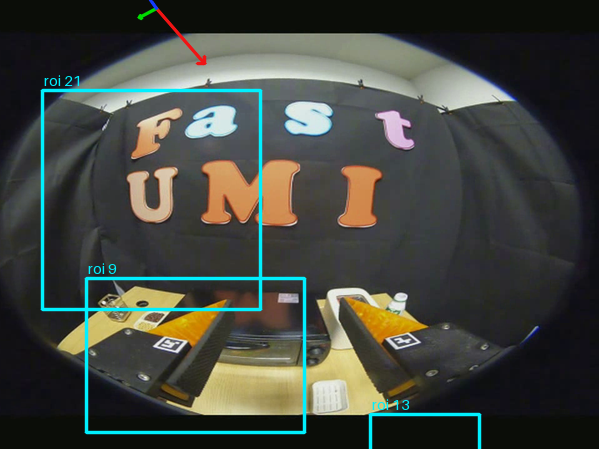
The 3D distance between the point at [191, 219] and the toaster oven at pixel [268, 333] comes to 0.668 meters.
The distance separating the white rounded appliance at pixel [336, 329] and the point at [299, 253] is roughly 0.415 meters.
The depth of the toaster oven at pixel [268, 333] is 0.346 meters.
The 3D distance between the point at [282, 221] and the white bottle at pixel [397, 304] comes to 0.541 meters.
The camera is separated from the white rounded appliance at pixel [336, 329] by 0.467 meters.
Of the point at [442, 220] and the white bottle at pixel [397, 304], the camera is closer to the white bottle at pixel [397, 304].
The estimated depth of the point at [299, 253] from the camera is 0.826 meters.
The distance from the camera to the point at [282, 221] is 0.807 meters.
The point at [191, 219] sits 0.798 meters from the camera.
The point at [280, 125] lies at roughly 0.760 meters from the camera.
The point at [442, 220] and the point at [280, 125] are 0.901 meters apart.
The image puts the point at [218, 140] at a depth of 0.757 meters.
